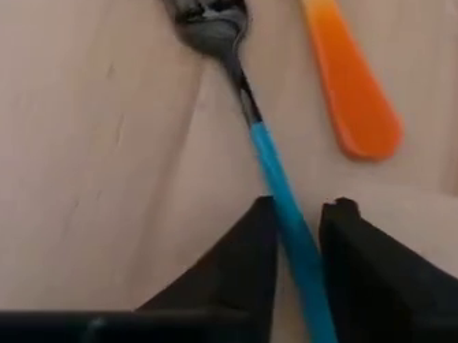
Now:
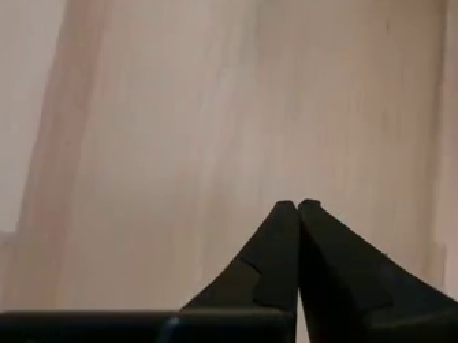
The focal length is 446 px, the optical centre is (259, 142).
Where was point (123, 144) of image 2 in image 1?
out of view
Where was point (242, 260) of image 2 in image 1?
on the gripper
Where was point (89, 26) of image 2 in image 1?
out of view
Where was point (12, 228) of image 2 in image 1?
out of view
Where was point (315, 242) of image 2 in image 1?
on the gripper
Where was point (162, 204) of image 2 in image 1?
out of view
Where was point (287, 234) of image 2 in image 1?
on the gripper
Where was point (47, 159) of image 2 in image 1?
out of view
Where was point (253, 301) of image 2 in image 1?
on the gripper
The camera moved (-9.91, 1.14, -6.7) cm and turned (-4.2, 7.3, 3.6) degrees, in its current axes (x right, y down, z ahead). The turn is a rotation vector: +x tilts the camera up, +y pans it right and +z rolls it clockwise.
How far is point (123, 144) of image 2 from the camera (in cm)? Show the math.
In image 1: out of view, so can't triangulate
Depth ≈ 14.5 cm
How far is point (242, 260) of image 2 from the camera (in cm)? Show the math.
In image 1: it moves with the camera, so can't triangulate
Depth ≈ 7.3 cm
